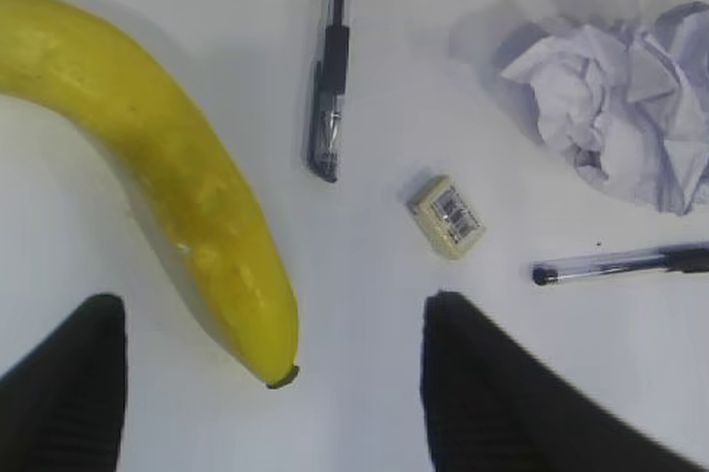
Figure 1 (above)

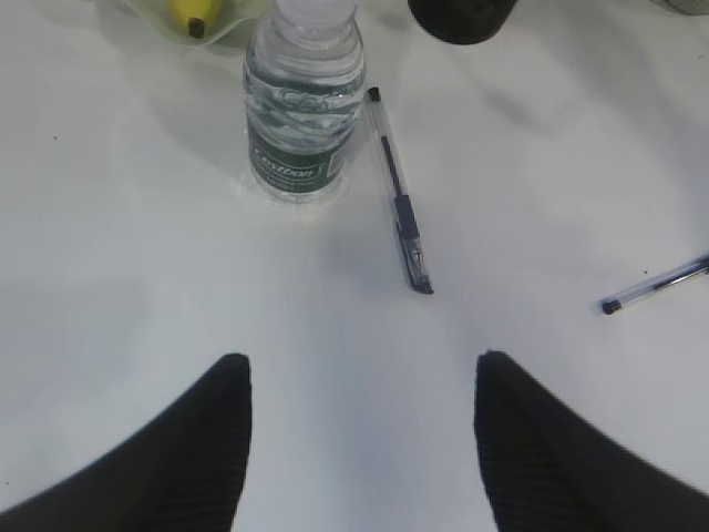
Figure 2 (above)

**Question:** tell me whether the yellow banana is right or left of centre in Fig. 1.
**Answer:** left

